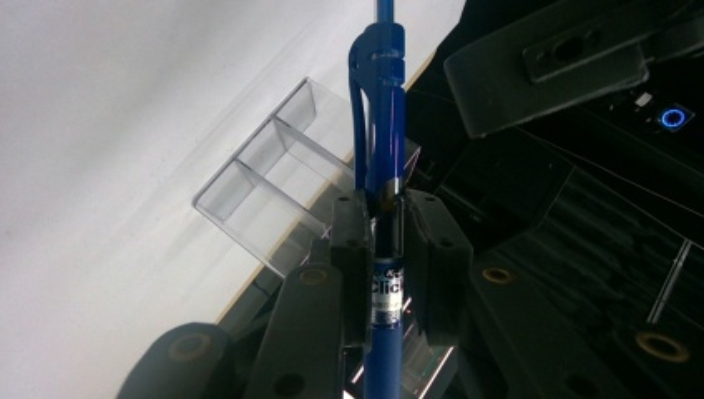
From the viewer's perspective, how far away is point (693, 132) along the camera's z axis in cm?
103.8

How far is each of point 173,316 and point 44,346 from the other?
118 millimetres

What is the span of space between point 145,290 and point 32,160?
0.471 feet

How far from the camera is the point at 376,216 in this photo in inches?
3.52

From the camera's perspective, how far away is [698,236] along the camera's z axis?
3.598 feet

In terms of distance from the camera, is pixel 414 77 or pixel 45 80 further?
pixel 414 77

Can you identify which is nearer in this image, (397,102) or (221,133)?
(397,102)

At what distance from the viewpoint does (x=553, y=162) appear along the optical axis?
132.3 cm

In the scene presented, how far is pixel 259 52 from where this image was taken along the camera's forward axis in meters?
0.21

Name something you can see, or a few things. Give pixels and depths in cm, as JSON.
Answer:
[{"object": "pen", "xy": [384, 250], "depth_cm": 9.0}]

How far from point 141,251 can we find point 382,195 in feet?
0.65

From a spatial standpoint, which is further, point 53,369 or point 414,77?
point 414,77

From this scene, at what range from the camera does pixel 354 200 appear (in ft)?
0.29

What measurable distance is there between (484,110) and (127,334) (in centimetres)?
29.5

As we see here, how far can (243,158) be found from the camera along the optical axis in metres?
0.25

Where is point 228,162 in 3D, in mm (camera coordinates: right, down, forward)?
(-84, -25, 246)

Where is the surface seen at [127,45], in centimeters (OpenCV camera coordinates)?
(-8.8, -6.0, 14.0)

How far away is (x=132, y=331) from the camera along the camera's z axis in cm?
27.2
